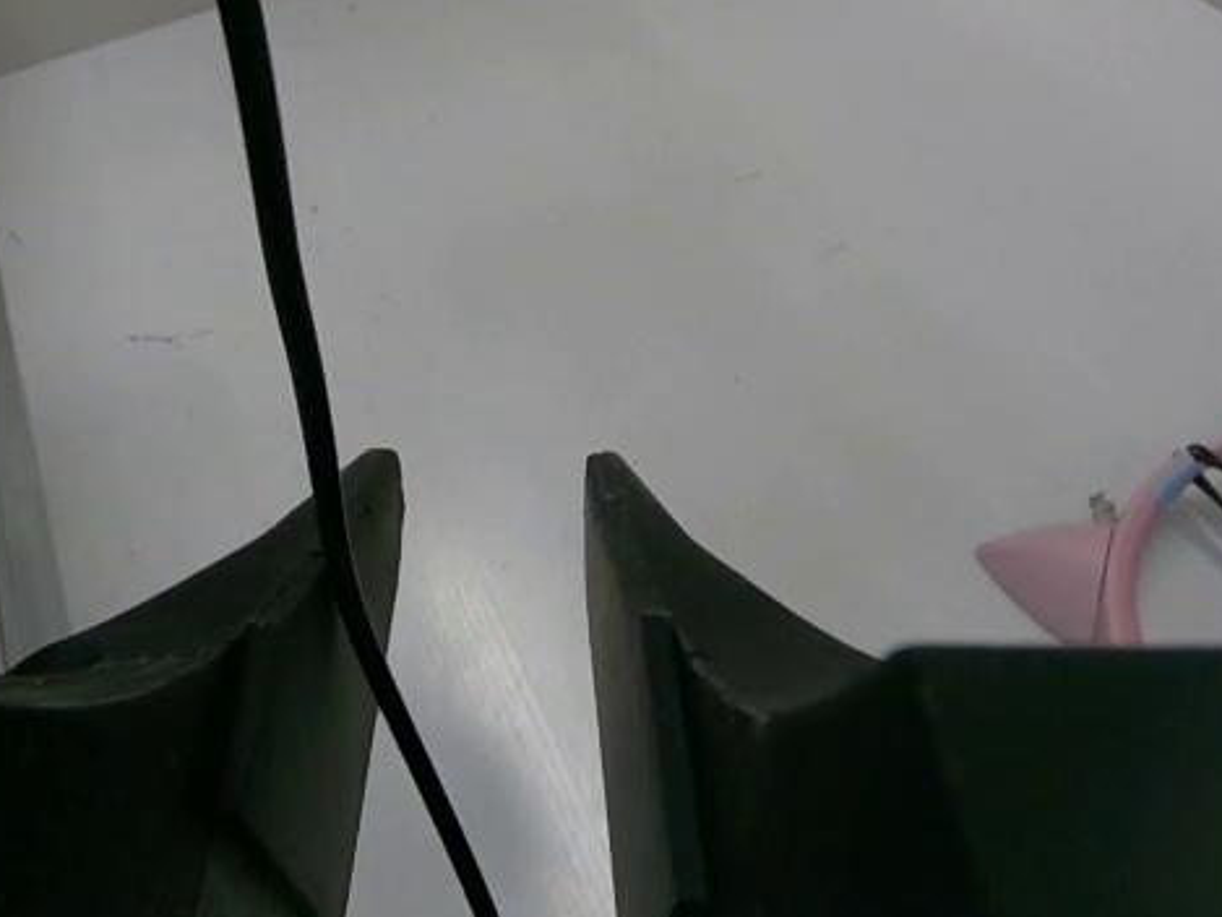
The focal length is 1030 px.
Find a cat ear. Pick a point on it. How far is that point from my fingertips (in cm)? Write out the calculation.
Where the fingertips would meet: pixel (488, 476), depth ~ 14.9 cm
Cat ear: pixel (1046, 571), depth ~ 37.4 cm
Forward = object depth - fingertip depth = 37.4 - 14.9 = 22.5 cm
Right of the fingertips ~ 19.7 cm
Down from the fingertips ~ 6.5 cm
Straight-line distance = sqrt(forward**2 + right**2 + down**2) = sqrt(22.5**2 + 19.7**2 + 6.5**2) = 30.6 cm
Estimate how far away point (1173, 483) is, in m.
0.374
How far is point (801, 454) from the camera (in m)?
0.428
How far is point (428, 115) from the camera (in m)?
0.581
